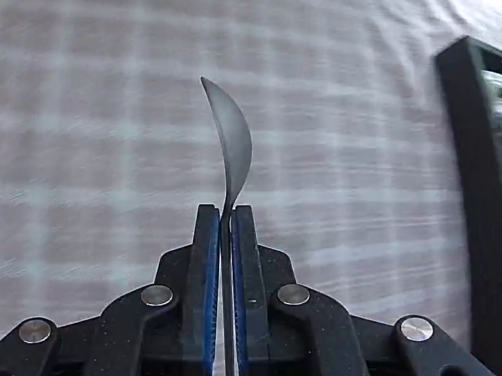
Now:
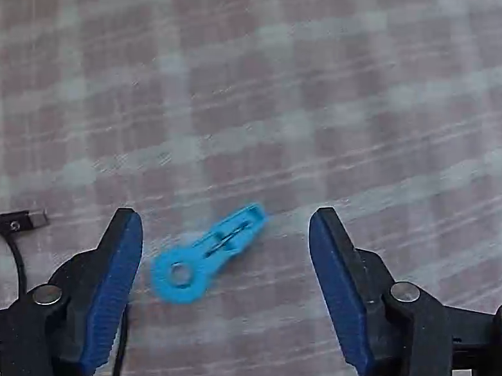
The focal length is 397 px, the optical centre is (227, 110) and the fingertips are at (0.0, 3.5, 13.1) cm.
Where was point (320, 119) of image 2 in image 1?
out of view
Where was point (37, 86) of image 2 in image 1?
out of view
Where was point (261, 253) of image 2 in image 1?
out of view
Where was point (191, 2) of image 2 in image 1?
out of view
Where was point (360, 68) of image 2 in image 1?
[30, 92]
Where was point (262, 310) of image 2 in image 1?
out of view
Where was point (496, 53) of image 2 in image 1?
[160, 113]
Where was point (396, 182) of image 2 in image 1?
[21, 185]
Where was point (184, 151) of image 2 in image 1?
out of view
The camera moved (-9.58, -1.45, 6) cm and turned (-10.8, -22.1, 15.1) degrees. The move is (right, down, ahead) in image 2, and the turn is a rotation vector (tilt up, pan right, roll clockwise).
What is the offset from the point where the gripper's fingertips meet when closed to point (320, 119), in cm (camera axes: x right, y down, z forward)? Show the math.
Same point in image 1: out of view, so can't triangulate
Depth ~ 17.4 cm
Right of the camera = (x - centre x) * depth / focal length = (320 - 227) * 17.4 / 397 = 4.1 cm
Down from the camera = (y - centre y) * depth / focal length = (119 - 110) * 17.4 / 397 = 0.4 cm
From the fingertips = (right, down, depth) - fingertips = (4.1, 0.4, 17.4) - (0.0, 3.5, 13.1) = (4.1, -3.1, 4.3) cm
Would the fingertips close on that exact spot? no
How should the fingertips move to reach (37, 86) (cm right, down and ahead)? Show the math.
Same point in image 1: out of view, so can't triangulate
Depth ~ 19.2 cm
Right of the camera ~ -10.0 cm
Down from the camera ~ -1.2 cm
From the fingertips = (right, down, depth) - fingertips = (-10.0, -1.2, 19.2) - (0.0, 3.5, 13.1) = (-10.0, -4.7, 6.1) cm
Would the fingertips close on that exact spot? no
